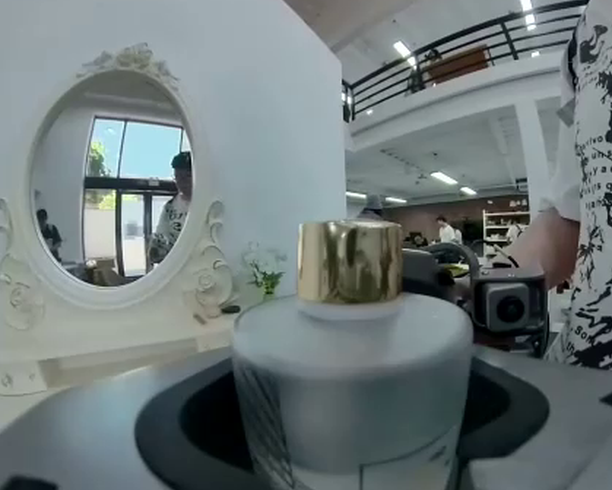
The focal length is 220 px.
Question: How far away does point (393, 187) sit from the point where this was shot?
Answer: 405.7 centimeters

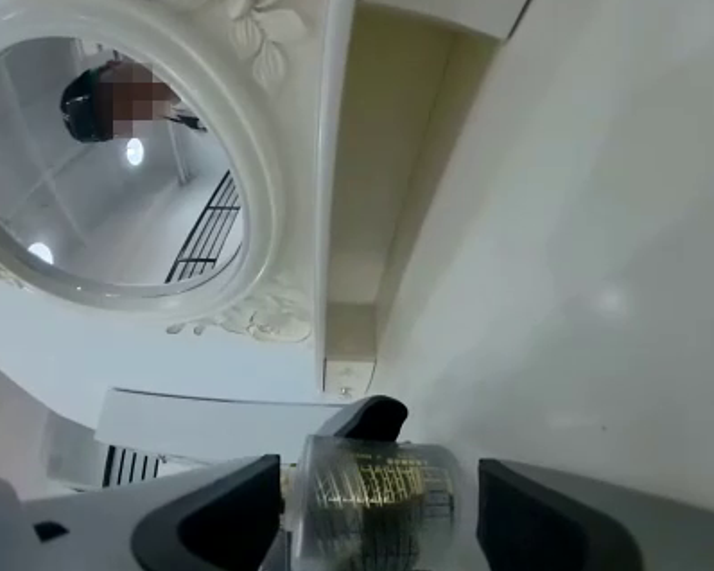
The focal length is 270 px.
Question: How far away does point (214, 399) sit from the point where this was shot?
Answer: 104.8 centimeters

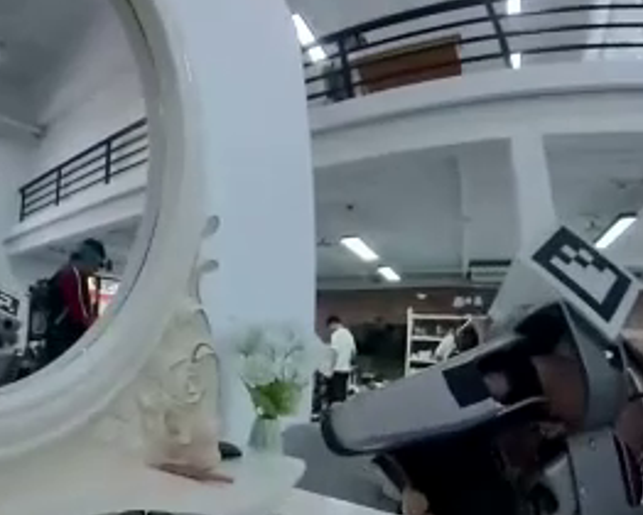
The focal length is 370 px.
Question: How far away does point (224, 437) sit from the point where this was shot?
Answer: 47.5 centimeters

